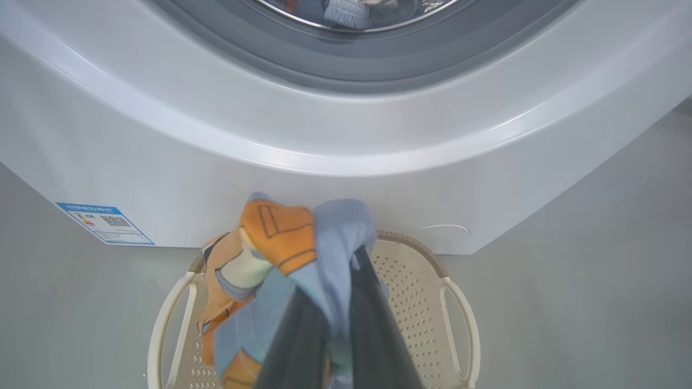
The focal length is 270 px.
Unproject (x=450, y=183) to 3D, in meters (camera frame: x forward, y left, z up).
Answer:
(0.280, -0.109, 0.005)

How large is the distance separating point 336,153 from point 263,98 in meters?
0.082

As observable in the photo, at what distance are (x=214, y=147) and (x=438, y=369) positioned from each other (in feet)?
1.068

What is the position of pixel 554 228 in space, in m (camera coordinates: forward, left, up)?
(0.552, -0.442, -0.084)

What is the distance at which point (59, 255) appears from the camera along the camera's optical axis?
1.148ft

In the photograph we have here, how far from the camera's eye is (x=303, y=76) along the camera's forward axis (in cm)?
19.3

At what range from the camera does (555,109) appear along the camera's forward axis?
0.692 ft

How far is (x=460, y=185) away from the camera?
28.3cm

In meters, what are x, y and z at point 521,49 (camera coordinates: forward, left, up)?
(0.184, -0.125, 0.100)

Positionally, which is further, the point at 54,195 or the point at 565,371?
the point at 565,371

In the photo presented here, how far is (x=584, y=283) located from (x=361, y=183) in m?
0.514

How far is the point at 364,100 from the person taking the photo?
0.211m

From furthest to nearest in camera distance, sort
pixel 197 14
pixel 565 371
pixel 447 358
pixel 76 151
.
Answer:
pixel 565 371, pixel 447 358, pixel 76 151, pixel 197 14

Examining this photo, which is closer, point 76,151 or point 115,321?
point 76,151

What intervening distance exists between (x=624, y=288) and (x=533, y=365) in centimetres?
29.7

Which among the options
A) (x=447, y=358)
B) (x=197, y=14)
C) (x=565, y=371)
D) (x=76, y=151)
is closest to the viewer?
(x=197, y=14)

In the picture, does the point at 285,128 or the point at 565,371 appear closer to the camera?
the point at 285,128

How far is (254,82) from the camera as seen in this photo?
0.632 ft

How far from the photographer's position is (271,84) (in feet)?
0.639

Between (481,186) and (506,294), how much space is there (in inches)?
10.58

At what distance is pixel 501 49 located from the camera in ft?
0.590

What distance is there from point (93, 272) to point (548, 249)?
2.521 ft

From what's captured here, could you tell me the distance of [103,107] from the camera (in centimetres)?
17.7
